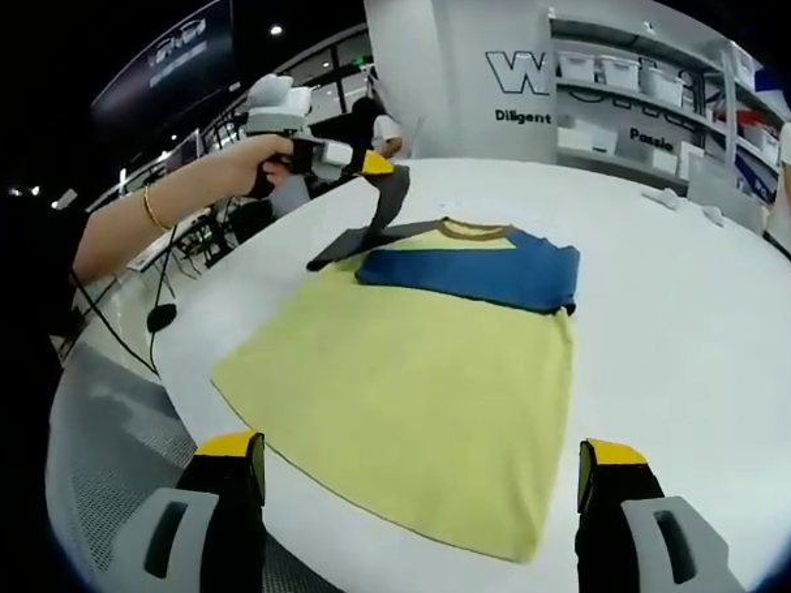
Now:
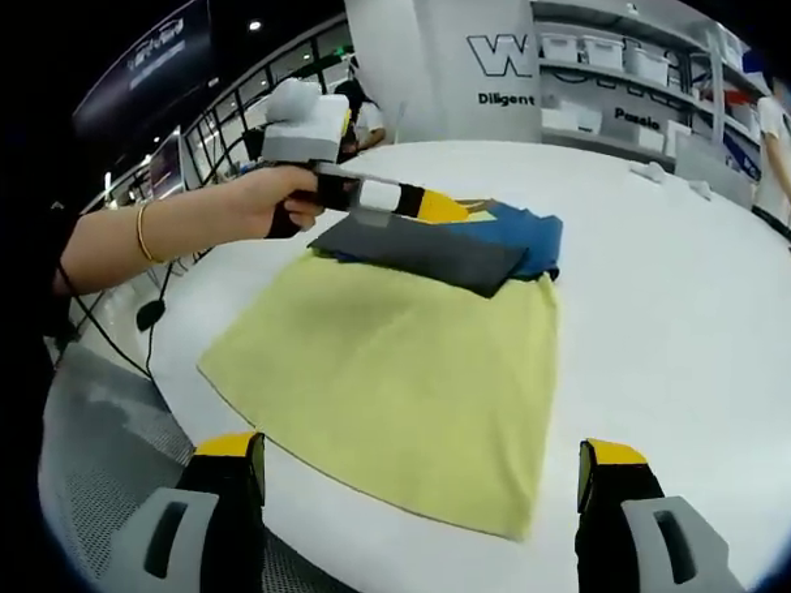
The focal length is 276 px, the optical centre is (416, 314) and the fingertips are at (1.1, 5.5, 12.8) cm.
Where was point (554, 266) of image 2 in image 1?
[571, 301]
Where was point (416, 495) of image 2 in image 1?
[426, 518]
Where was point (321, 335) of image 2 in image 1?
[336, 353]
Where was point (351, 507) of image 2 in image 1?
[360, 526]
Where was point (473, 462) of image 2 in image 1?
[483, 486]
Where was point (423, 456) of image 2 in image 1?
[435, 482]
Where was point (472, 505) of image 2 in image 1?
[481, 529]
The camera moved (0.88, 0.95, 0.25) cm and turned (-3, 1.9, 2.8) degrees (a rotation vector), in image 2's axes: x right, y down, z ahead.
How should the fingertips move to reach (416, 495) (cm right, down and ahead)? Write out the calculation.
Same point in image 1: (426, 518)
Lens distortion: too large to triangulate
Depth by eye ≈ 14.6 cm
Right of the camera ≈ 0.0 cm
Down from the camera ≈ 11.4 cm
Offset = (right, down, depth) - fingertips = (0.0, 11.4, 14.6) - (1.1, 5.5, 12.8) = (-1.1, 5.9, 1.8) cm
Would the fingertips close on that exact spot? no
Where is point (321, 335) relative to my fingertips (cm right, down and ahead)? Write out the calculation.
Same point in image 1: (336, 353)
Lens distortion: small
With the camera's turn undone = (336, 353) rotated by (3, -1.9, -2.8) degrees = (328, 343)
Disparity in y = 343 - 335 = 8 px, too small to triangulate
Depth by eye ≈ 26.3 cm
Right of the camera ≈ -9.5 cm
Down from the camera ≈ 2.1 cm
Offset = (right, down, depth) - fingertips = (-9.5, 2.1, 26.3) - (1.1, 5.5, 12.8) = (-10.6, -3.4, 13.5) cm
Would the fingertips close on that exact spot? no
